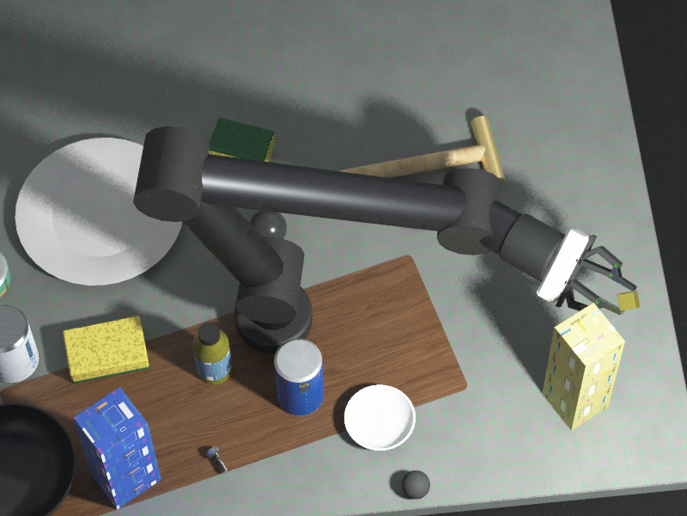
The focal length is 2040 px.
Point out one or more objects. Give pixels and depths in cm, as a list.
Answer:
- bottle (212,354): 283.1 cm
- sponge (241,141): 305.6 cm

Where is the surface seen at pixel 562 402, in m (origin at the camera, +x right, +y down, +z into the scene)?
(0.305, 0.200, 2.837)

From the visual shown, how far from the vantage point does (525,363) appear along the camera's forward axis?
9.581 ft

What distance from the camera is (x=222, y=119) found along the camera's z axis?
3074 mm

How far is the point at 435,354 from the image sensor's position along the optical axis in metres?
2.928

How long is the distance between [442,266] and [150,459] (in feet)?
1.756

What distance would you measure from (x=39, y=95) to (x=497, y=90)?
0.706m

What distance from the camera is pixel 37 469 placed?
9.341 feet

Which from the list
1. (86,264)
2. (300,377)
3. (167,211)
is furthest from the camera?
(86,264)

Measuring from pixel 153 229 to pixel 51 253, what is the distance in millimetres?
153

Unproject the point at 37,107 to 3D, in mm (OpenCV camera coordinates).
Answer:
(-470, -230, 3131)

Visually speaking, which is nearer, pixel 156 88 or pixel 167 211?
pixel 167 211

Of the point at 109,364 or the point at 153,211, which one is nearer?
the point at 153,211

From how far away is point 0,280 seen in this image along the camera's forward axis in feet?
9.688

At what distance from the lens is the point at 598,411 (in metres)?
2.877

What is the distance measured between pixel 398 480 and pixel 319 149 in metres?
0.548

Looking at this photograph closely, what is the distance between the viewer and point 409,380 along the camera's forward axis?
9.544 feet

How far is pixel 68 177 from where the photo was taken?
10.055ft
